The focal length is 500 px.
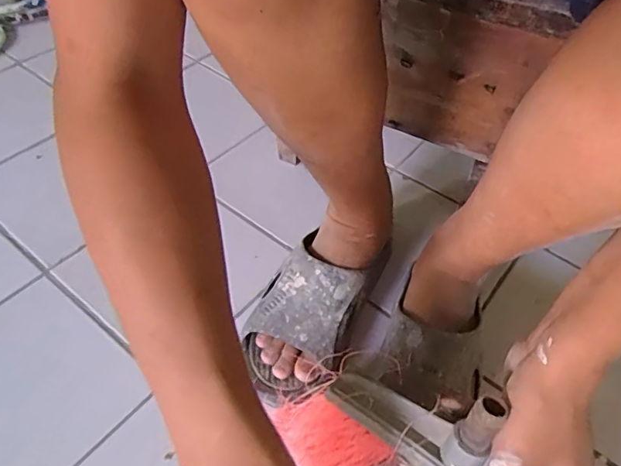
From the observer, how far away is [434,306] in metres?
0.48

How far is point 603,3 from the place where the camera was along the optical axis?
22.2 centimetres

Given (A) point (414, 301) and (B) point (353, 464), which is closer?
(B) point (353, 464)

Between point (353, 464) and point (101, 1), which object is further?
point (353, 464)

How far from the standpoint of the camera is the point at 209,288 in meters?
0.29

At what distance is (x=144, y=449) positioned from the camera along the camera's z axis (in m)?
0.48

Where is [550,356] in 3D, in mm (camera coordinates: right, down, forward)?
(152, 78, 310)

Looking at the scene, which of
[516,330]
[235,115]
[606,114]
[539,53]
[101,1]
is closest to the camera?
[606,114]

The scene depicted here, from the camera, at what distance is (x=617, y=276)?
0.31 metres

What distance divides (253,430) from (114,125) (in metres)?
0.18

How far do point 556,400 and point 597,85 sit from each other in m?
0.19

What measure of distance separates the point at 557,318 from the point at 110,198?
11.37 inches

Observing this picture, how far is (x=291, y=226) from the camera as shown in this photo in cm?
94.0

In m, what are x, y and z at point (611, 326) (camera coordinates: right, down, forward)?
(0.188, 0.058, 0.304)

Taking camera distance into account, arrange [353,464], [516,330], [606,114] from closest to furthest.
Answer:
[606,114], [353,464], [516,330]

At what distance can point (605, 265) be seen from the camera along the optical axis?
0.32 m

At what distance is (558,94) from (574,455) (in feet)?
0.73

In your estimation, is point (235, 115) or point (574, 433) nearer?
point (574, 433)

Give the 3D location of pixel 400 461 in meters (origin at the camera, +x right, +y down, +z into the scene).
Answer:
(0.066, 0.165, 0.358)

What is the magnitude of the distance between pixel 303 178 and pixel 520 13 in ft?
1.82

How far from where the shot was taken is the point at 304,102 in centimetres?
31.5

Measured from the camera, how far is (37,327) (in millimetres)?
584

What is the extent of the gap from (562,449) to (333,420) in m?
0.16
